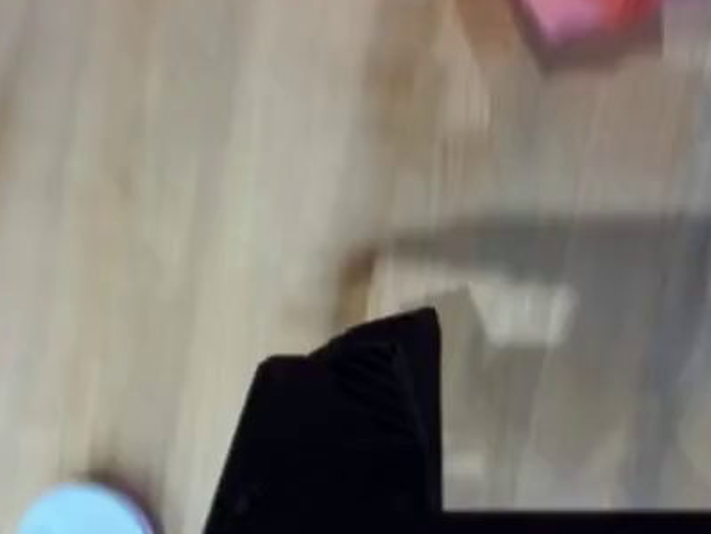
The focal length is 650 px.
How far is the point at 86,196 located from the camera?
0.382 metres

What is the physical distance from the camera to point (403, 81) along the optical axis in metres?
0.330

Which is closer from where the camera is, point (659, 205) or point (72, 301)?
point (659, 205)

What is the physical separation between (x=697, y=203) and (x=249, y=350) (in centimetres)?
23.6

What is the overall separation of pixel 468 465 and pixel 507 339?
65mm

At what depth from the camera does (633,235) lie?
0.297 metres

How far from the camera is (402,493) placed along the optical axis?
4.85 inches

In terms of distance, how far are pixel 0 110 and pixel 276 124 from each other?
0.543 feet

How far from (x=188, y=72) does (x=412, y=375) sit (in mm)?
257

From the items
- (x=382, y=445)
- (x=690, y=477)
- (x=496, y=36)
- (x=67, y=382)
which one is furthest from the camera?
(x=67, y=382)

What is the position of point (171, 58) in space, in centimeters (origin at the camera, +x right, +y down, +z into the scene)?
(-9.7, -11.2, 36.8)

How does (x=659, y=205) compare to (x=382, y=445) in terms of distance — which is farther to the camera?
(x=659, y=205)

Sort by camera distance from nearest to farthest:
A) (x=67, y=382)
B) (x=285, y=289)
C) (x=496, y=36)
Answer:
(x=496, y=36), (x=285, y=289), (x=67, y=382)

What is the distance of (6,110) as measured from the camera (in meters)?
0.397

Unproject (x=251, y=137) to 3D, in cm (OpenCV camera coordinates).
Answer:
(-5.3, -6.8, 35.4)

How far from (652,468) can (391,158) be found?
0.647 ft

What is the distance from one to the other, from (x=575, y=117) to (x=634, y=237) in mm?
64

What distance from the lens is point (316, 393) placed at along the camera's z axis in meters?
0.154

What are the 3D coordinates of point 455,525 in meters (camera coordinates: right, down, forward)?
(0.017, 0.043, 0.105)

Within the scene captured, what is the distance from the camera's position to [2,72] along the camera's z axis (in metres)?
0.398

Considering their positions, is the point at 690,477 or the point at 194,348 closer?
the point at 690,477

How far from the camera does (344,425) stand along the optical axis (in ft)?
0.470

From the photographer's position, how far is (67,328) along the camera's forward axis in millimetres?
384
